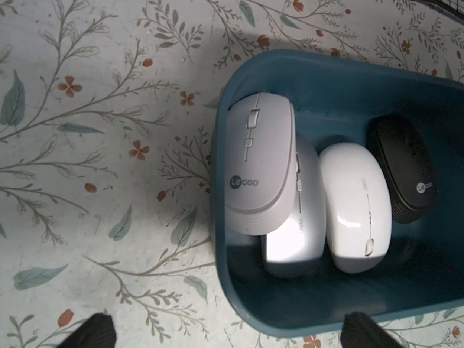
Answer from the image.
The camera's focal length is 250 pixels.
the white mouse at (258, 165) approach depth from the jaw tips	4 in
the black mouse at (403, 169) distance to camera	9 in
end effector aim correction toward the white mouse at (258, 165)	1 in right, then 1 in up
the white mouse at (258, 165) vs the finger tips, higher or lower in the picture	higher
